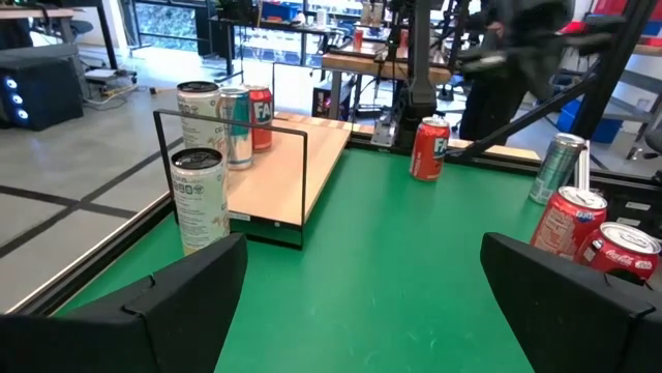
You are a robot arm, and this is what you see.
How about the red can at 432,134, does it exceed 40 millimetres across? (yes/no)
yes
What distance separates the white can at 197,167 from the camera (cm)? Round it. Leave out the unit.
36
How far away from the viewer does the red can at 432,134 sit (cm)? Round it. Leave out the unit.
65
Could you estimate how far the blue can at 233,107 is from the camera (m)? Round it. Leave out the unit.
0.53
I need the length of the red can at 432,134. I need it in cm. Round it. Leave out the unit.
12
